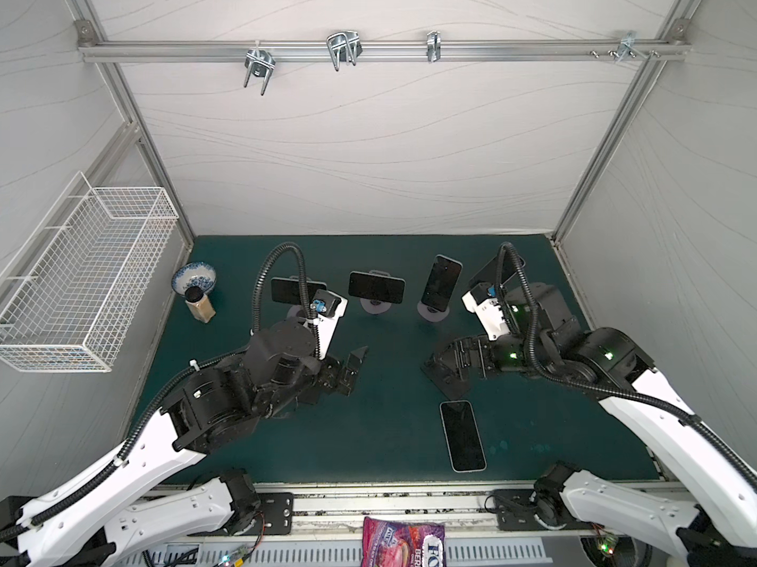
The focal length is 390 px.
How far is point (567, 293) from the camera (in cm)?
111.8
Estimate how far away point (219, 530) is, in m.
0.64
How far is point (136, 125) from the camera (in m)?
0.94
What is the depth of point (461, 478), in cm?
80.1
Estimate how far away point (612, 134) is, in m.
0.98
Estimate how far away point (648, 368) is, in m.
0.46
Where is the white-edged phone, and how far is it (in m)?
(467, 451), 0.824 m
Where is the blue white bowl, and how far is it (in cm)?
(193, 273), 110.3 cm
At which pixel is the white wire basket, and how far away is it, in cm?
(67, 295), 69.9 cm
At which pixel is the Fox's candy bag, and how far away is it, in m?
(398, 559), 0.684 m
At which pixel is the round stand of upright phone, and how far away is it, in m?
(427, 312), 1.062 m
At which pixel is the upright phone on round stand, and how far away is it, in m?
(444, 276), 0.961 m
